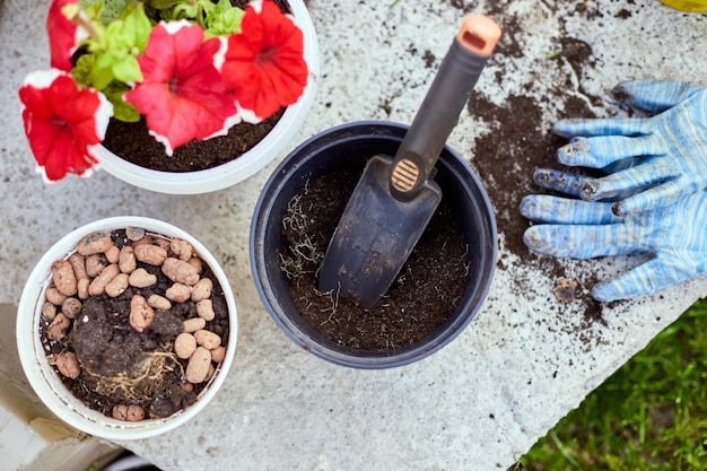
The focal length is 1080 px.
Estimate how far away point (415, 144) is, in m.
0.765
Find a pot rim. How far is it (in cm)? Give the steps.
Position in the image: (279, 308)
Edges: (272, 173), (453, 338)
Apparent span = √((453 − 272)² + (338 − 173)²) = 245 px
True span ≈ 18.9 cm
Depth = focal length × true span ÷ apparent span = 1080 × 18.9 ÷ 245 = 83.3 cm
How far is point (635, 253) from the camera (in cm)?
99.3
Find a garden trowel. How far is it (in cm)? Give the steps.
Position in the image: (404, 180)
Edges: (343, 295), (488, 17)
Apparent span = √((488 − 343)² + (295 − 17)²) = 314 px
True span ≈ 23.9 cm
Depth = focal length × true span ÷ apparent span = 1080 × 23.9 ÷ 314 = 82.2 cm
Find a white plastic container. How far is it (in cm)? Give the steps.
Position in the image: (52, 378)
Edges: (81, 430), (140, 218)
Apparent span = √((140 − 81)² + (430 − 218)²) = 220 px
True span ≈ 17.7 cm
Depth = focal length × true span ÷ apparent span = 1080 × 17.7 ÷ 220 = 86.9 cm
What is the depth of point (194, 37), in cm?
71.1
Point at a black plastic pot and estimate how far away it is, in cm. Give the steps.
Position in the image: (357, 156)
Edges: (253, 219), (495, 255)
Apparent span = √((495 − 253)² + (255 − 219)²) = 245 px
True span ≈ 19.1 cm
Depth = focal length × true span ÷ apparent span = 1080 × 19.1 ÷ 245 = 84.2 cm
